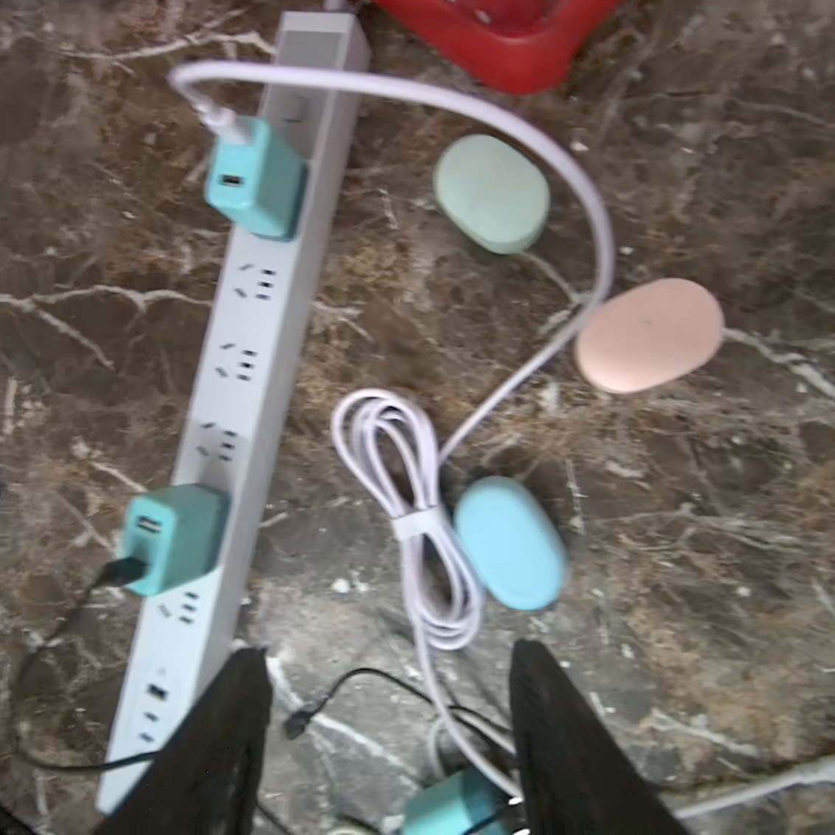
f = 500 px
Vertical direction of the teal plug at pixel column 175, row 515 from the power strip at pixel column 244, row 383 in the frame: down
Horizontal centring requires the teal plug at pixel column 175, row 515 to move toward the right.
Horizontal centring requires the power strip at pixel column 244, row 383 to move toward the right.
